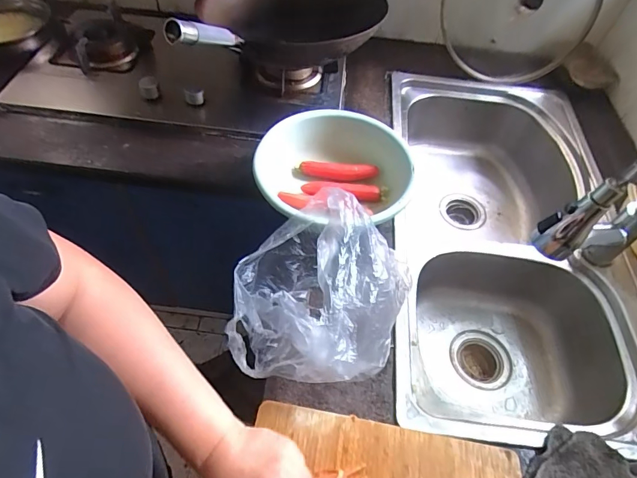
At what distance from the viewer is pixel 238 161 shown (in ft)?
2.63

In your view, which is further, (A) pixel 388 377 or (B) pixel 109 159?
(B) pixel 109 159

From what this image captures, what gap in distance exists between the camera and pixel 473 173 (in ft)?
3.56

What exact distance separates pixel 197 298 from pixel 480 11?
1056 mm

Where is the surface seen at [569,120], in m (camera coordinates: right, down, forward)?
(0.592, -0.280, 0.983)

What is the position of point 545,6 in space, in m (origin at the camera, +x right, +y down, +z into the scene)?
(0.577, -0.591, 1.057)

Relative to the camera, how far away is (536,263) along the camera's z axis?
74.4cm

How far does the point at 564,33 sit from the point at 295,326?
42.23 inches

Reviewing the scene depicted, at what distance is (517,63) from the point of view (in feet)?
3.54

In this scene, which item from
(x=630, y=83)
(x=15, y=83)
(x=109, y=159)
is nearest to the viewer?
(x=109, y=159)

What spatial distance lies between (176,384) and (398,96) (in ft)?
2.74

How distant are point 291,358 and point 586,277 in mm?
541

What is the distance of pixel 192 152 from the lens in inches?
32.34

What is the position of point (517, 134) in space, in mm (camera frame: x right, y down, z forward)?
(498, -262, 1041)

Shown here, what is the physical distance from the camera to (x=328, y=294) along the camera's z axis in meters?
0.47

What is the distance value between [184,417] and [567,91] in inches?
42.83

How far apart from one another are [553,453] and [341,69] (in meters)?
0.84

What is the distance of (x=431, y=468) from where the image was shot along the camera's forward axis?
0.49m

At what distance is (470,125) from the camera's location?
3.471 ft

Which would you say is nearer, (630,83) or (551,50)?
(630,83)

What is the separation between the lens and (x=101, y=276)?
1.203ft

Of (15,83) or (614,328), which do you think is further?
(15,83)

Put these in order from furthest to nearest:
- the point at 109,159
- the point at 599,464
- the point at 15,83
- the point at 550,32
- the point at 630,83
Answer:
the point at 550,32
the point at 630,83
the point at 15,83
the point at 109,159
the point at 599,464
